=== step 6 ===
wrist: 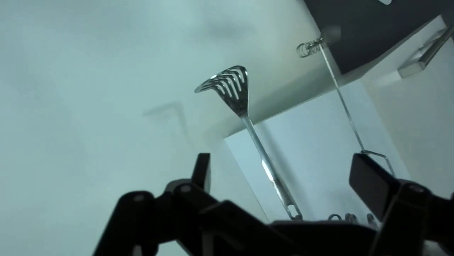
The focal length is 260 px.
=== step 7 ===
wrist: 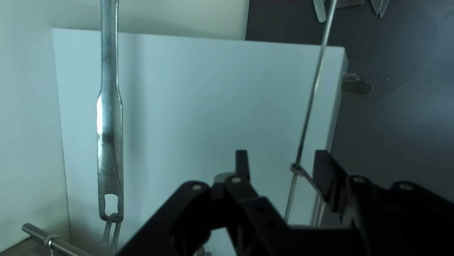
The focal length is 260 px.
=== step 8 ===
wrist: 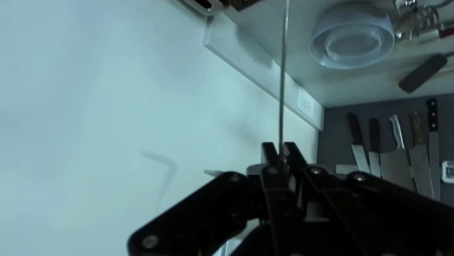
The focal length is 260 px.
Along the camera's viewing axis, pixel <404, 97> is 33.8 in out.
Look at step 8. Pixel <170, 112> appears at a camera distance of 21.0 in.
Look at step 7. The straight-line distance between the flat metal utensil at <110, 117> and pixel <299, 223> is 7.3 in.
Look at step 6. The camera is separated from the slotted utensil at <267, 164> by 16.9 in.
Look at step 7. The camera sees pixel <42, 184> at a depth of 13.5 in.
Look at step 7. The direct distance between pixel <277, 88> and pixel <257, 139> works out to 1.9 in.
